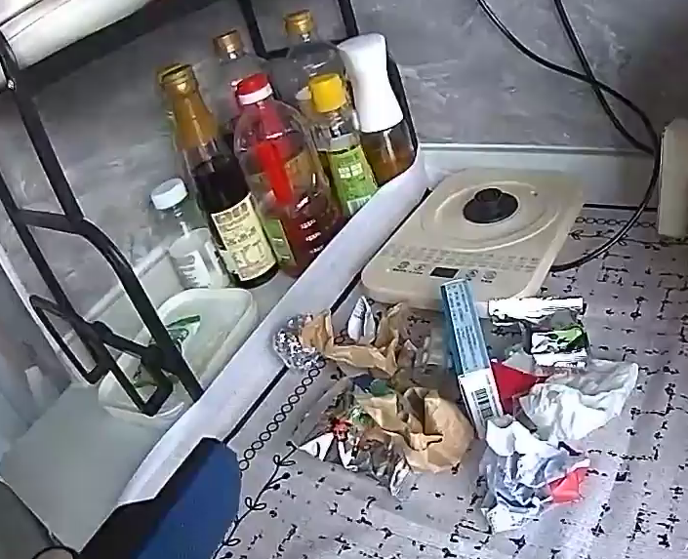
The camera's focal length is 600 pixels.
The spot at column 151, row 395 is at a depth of 0.50 meters.
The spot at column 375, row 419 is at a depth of 0.39 meters.
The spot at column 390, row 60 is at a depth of 0.64 meters.
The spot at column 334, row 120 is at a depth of 0.62 meters.
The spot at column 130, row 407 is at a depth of 0.53 meters.
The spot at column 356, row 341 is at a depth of 0.49 meters.
